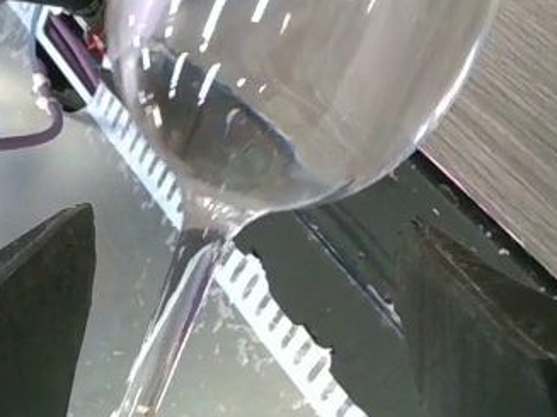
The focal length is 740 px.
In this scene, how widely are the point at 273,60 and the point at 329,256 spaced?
0.771ft

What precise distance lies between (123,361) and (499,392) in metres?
0.396

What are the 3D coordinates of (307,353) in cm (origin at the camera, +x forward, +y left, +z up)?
(36.3, -1.4, -6.9)

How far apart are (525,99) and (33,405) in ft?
0.756

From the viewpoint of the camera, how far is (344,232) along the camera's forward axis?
1.135 ft

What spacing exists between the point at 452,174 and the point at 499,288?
0.210m

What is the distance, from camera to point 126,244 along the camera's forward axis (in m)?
0.450

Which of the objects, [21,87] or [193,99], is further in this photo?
[21,87]

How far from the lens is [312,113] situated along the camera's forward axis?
0.405 feet

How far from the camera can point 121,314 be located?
45.7cm

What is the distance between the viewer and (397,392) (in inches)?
13.02

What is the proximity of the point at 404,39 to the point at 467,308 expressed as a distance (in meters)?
0.044

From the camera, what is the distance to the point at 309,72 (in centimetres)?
12.1

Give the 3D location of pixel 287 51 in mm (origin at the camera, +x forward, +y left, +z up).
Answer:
(120, -1, 26)

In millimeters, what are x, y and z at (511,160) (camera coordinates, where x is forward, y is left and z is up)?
(291, -91, 19)

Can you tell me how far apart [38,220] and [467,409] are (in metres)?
0.456

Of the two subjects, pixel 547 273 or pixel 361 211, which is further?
pixel 361 211

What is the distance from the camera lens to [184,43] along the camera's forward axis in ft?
0.397

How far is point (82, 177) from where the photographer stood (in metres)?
0.477

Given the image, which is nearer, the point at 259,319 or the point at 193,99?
the point at 193,99

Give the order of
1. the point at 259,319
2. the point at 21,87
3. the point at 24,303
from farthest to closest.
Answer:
the point at 21,87, the point at 259,319, the point at 24,303

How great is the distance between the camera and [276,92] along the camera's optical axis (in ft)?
0.404

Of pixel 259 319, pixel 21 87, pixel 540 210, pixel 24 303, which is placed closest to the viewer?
pixel 24 303
